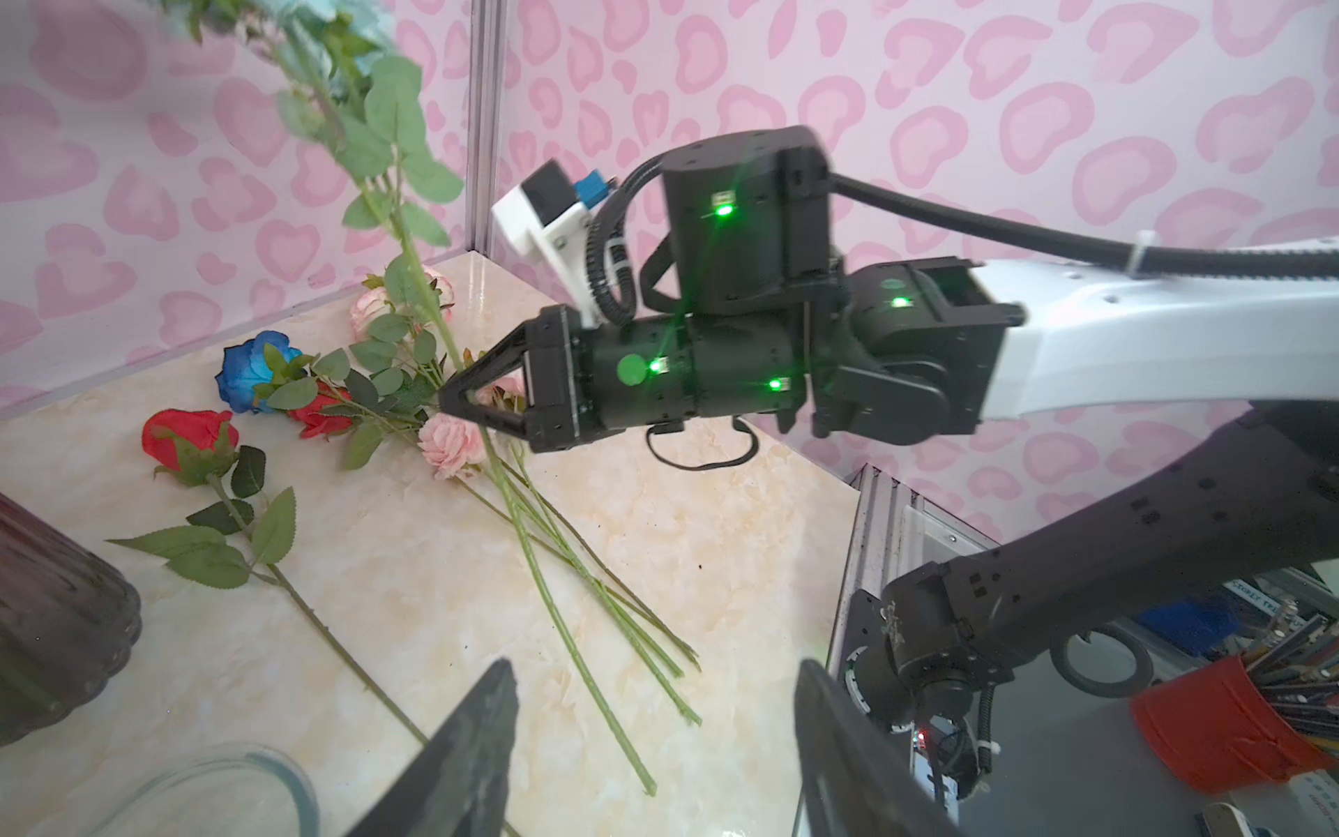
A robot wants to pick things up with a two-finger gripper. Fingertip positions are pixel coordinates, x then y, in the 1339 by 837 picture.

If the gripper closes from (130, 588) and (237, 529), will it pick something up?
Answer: No

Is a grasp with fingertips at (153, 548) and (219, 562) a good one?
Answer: No

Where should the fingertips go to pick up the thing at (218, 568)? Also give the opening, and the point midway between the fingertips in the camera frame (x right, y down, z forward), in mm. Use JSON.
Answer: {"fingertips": [[188, 592], [228, 520]], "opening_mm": 57, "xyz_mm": [-337, 97, 357]}

